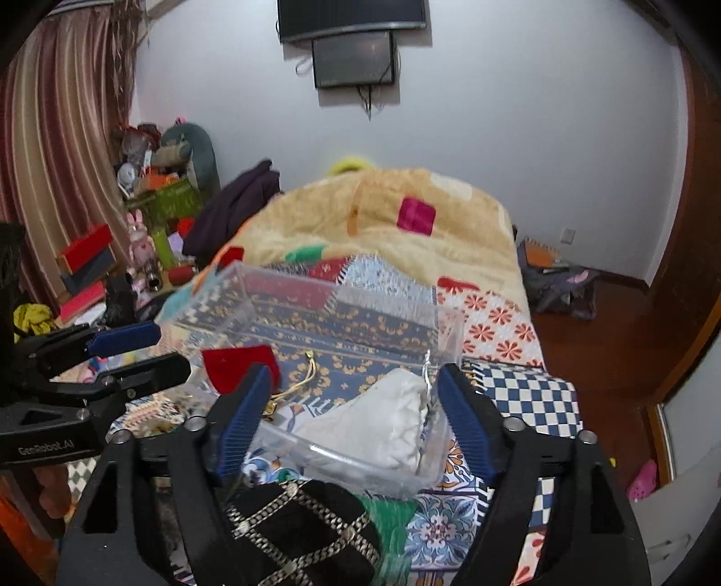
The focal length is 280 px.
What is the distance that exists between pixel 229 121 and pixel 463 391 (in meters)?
1.835

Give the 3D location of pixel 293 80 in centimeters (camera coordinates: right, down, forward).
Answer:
(-31.0, -116.2, 111.9)

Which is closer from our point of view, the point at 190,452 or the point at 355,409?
the point at 190,452

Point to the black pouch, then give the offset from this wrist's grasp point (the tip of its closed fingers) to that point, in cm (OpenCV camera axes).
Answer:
(302, 528), offset (-3.2, 10.7, 0.0)

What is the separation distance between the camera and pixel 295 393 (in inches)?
10.17

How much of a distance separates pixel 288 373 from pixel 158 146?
6.631 ft

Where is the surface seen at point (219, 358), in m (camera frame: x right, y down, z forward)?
(-0.124, 0.055, 0.236)

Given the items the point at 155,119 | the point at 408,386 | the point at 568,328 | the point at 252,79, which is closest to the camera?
the point at 408,386

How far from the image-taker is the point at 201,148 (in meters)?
1.357

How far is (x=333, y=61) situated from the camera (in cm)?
96.6

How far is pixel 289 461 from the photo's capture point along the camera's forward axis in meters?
0.201

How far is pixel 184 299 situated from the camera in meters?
0.589

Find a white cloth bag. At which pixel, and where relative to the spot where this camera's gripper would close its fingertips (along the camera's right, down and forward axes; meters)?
(383,424), offset (0.023, 0.057, 0.065)

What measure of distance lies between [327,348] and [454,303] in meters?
0.261

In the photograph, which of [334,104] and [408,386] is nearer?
[408,386]

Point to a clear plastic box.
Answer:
[445,333]

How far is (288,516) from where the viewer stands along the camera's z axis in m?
0.135

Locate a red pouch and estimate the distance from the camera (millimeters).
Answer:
(237, 363), 247 millimeters

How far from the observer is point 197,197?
1.469m

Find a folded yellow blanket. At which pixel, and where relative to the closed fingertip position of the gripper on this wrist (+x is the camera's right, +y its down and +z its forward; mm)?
(387, 221), offset (80, -216, 498)

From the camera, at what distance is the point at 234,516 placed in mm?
135

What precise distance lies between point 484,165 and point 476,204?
796mm

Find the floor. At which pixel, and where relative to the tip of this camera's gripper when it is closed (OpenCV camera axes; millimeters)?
(578, 349), offset (1011, 188, 796)
